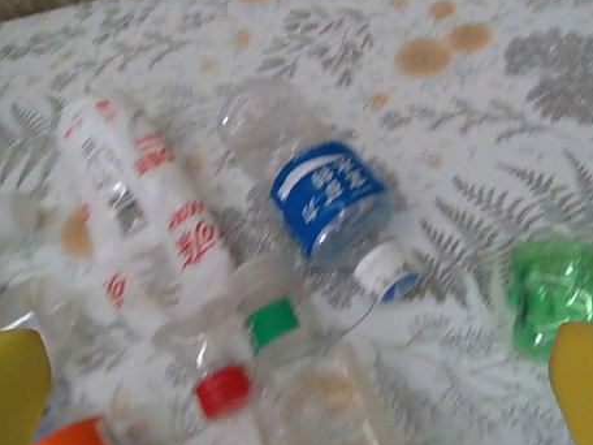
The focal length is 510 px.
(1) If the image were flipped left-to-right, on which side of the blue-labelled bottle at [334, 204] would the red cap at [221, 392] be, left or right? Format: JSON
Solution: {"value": "right"}
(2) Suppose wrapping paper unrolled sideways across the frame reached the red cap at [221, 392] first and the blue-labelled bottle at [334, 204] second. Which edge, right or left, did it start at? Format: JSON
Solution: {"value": "left"}
